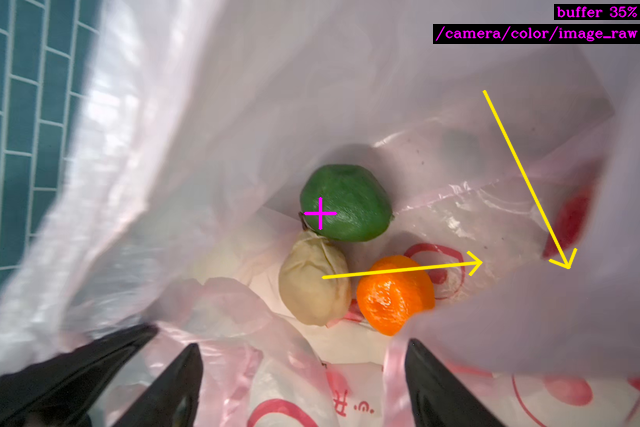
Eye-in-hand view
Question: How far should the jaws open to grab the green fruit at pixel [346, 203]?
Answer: 7.9cm or so.

